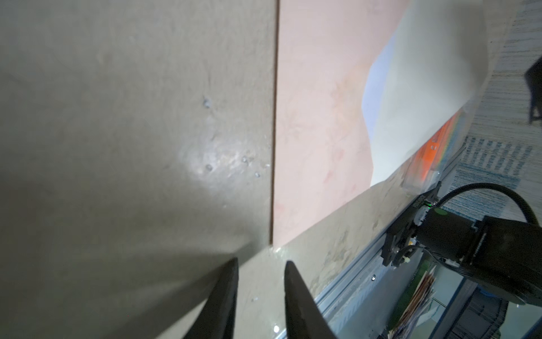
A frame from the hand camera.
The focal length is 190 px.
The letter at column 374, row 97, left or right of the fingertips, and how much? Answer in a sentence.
With respect to the gripper tips, the lateral displacement of the letter at column 374, row 97 is 7.4 cm to the right.

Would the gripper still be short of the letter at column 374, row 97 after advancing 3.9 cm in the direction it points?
yes

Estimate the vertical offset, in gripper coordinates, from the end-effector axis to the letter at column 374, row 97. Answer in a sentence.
The up/down offset of the letter at column 374, row 97 from the tool axis, in the gripper's own frame, is 6.9 cm up.

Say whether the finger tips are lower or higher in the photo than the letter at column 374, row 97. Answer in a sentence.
In the photo, the finger tips appear lower than the letter at column 374, row 97.

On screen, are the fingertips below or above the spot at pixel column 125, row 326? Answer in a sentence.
In the picture, the fingertips are above the spot at pixel column 125, row 326.

